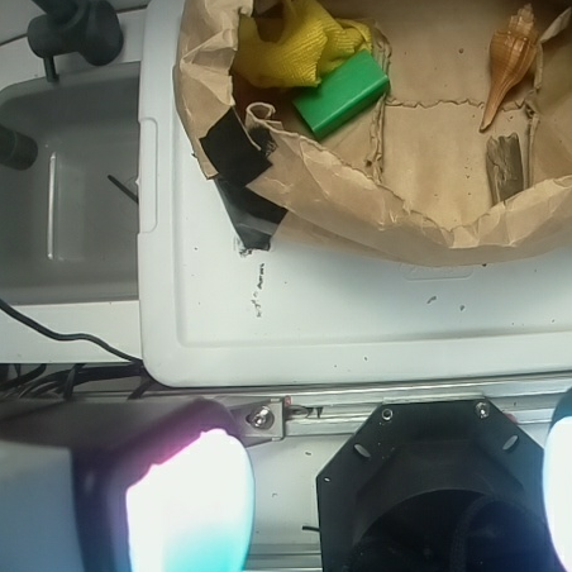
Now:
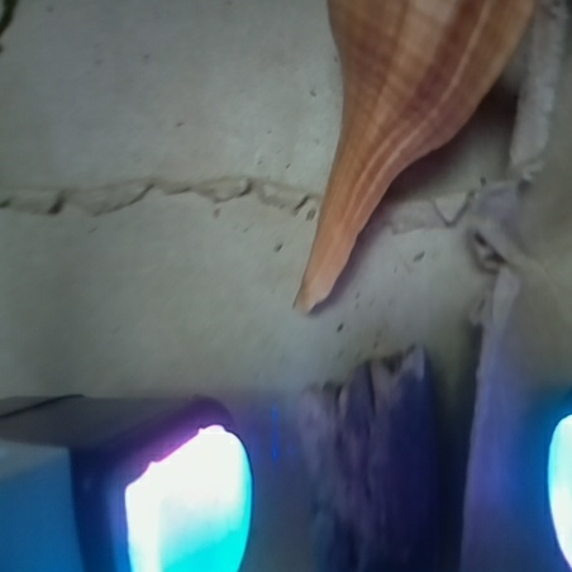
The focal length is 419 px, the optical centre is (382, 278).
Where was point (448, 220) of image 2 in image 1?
[519, 106]
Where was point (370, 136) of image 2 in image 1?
[501, 80]
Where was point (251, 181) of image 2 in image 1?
[465, 97]
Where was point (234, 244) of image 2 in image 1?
[461, 113]
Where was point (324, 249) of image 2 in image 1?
[488, 110]
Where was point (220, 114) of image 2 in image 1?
[456, 80]
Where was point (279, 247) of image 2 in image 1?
[473, 114]
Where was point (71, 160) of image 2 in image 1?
[416, 91]
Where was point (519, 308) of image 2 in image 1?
[539, 127]
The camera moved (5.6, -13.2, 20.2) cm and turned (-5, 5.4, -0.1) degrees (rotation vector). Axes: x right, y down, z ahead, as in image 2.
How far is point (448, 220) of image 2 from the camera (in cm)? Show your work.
Match in image 1: (519, 106)
Lens distortion: small
With the camera's turn undone = (519, 106) rotated by (5, -5.4, 0.1) degrees = (481, 67)
Disparity in y = 67 - 220 = -153 px
Pixels from centre = 67 - 278 = -211 px
Depth = (focal length * move down - pixels from centre * move ahead) / disparity = (419 * (-13.2) - (-211) * 20.2) / (-153) = (-5530.8 - (-4262.2)) / (-153) = -1268.6 / (-153) = 8.3 cm
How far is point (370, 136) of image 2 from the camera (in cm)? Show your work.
Match in image 1: (501, 80)
Lens distortion: small
With the camera's turn undone = (501, 80) rotated by (5, -5.4, 0.1) degrees = (464, 39)
Disparity in y = 39 - 136 = -97 px
Pixels from centre = 39 - 278 = -239 px
Depth = (focal length * move down - pixels from centre * move ahead) / disparity = (419 * (-13.2) - (-239) * 20.2) / (-97) = (-5530.8 - (-4827.8)) / (-97) = -703 / (-97) = 7.2 cm
